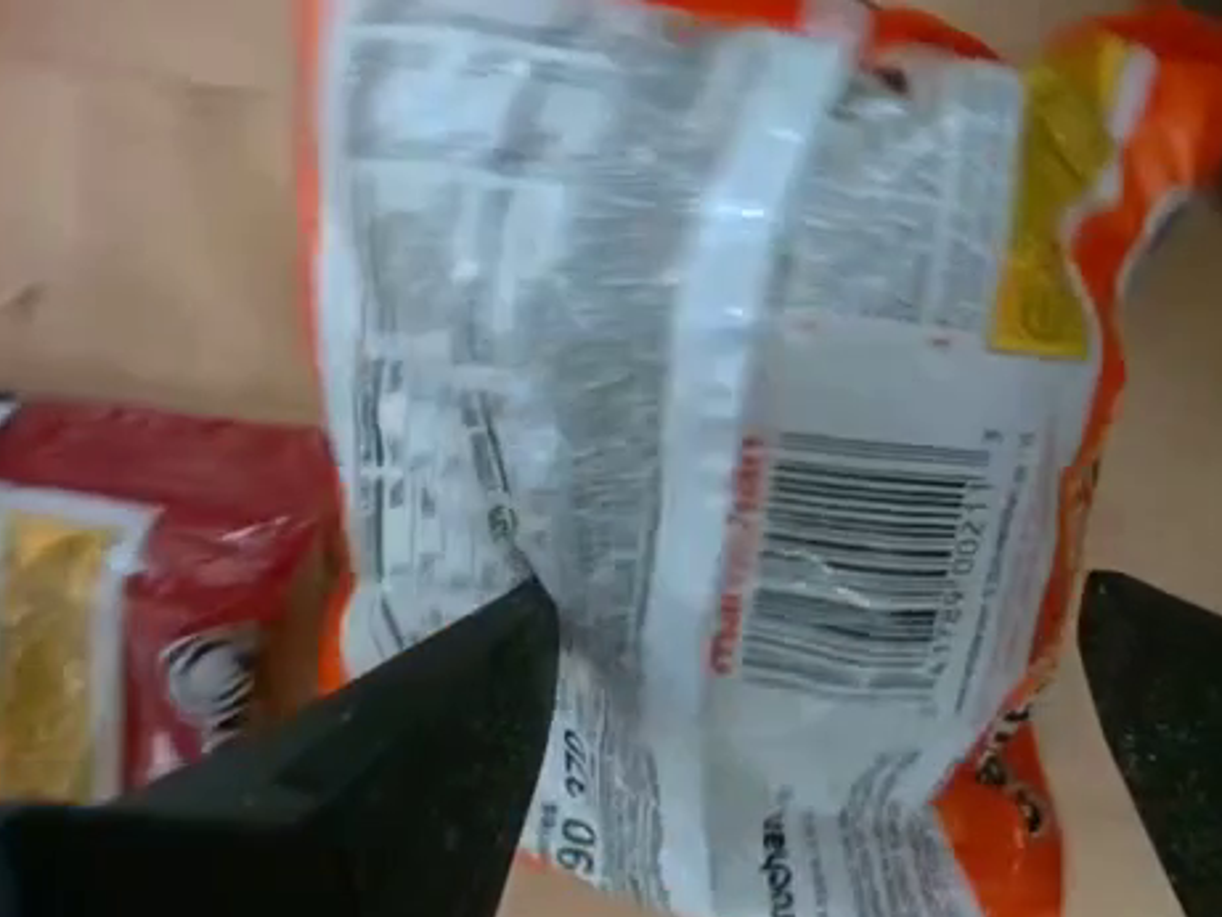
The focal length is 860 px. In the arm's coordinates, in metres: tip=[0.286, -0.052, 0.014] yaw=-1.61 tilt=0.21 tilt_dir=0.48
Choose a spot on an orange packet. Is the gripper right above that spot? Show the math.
Orange packet: at (770, 454)
Where the gripper would land: (825, 625)
Error right in the image ≈ -0.005 m
Error up in the image ≈ 0.025 m
Image right, in the arm's axes = (cos(yaw), sin(yaw)) = (cos(-1.61), sin(-1.61)) = (-0.039, -0.999)
Image up, in the arm's axes = (-sin(yaw), cos(yaw)) = (0.999, -0.039)
Move = error right * image right + error up * image up = -0.005 * (-0.039, -0.999) + 0.025 * (0.999, -0.039) = (0.025, 0.004) m
Goal = tip + move = (0.286, -0.052) + (0.025, 0.004) = (0.311, -0.048) m
Distance to move = sqrt(0.025^2 + 0.004^2) = 0.025 m
Lined up (within 0.02 m)? 0.025 >= 0.02, so no
